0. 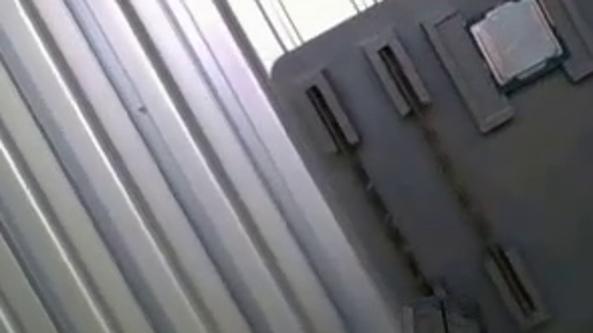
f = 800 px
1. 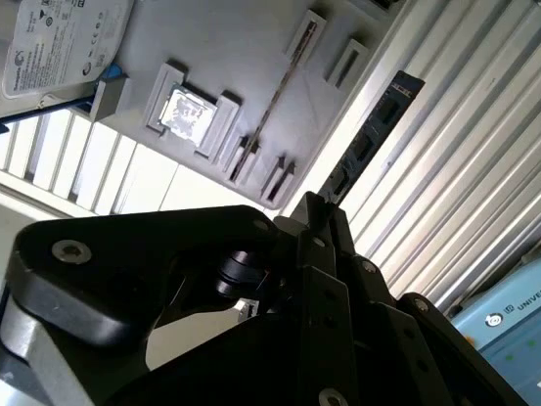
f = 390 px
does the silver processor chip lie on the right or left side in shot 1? left
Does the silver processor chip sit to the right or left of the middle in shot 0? right
